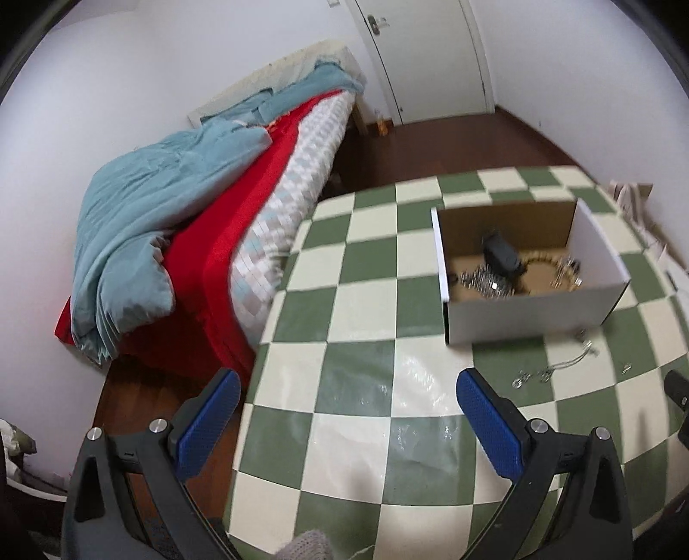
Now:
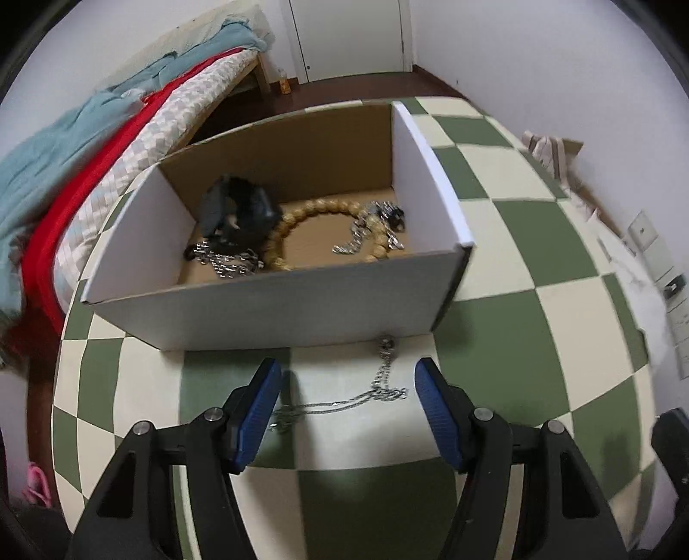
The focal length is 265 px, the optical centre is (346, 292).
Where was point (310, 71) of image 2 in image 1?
[403, 113]
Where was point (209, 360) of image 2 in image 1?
[495, 347]
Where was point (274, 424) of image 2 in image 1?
[541, 378]
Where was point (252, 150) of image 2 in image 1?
[504, 216]
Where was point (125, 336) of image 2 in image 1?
[396, 338]
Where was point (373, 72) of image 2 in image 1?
[461, 114]
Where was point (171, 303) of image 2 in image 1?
[526, 303]
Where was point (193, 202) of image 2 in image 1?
[450, 242]
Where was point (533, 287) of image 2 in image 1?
[636, 304]
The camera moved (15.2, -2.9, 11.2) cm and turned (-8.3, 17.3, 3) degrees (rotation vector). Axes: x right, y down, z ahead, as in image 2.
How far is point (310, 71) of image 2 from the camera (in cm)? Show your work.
Match in image 1: (403, 113)
Lens distortion: too large to triangulate
Depth ≈ 155.2 cm
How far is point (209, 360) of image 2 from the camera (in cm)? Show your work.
Match in image 1: (495, 347)
Lens distortion: too large to triangulate
Depth ≈ 14.1 cm
